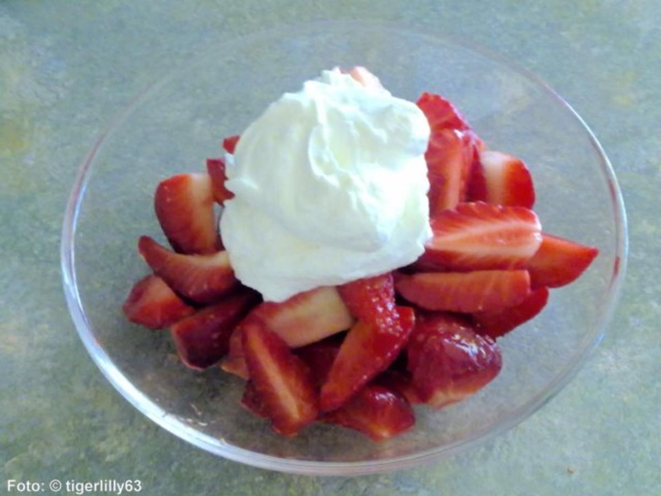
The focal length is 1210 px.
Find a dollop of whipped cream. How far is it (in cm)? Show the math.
Pixel: (327, 188)
Edges: (244, 283), (404, 100)
Size in pixels = √((404 − 244)² + (283 − 100)²) = 243 px
Real size ≈ 6.5 cm
Distance from the camera = focal length × real size ÷ size in pixels = 1210 × 6.5 ÷ 243 = 32.4 cm
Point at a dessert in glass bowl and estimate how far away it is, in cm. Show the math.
Pixel: (351, 259)
Edges: (136, 282), (596, 249)
Size in pixels = √((596 − 136)² + (282 − 249)²) = 461 px
Real size ≈ 12.6 cm
Distance from the camera = focal length × real size ÷ size in pixels = 1210 × 12.6 ÷ 461 = 33.1 cm
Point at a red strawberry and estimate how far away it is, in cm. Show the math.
Pixel: (465, 289)
Edges: (397, 290), (529, 289)
Size in pixels = √((529 − 397)² + (290 − 289)²) = 132 px
Real size ≈ 3.6 cm
Distance from the camera = focal length × real size ÷ size in pixels = 1210 × 3.6 ÷ 132 = 33.0 cm
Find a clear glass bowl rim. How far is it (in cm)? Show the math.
Pixel: (326, 465)
Edges: (72, 311), (627, 251)
Size in pixels = √((627 − 72)² + (311 − 251)²) = 558 px
Real size ≈ 15.5 cm
Distance from the camera = focal length × real size ÷ size in pixels = 1210 × 15.5 ÷ 558 = 33.6 cm
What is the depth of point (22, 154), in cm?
41.1
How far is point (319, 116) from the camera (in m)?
0.321
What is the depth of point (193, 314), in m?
0.345
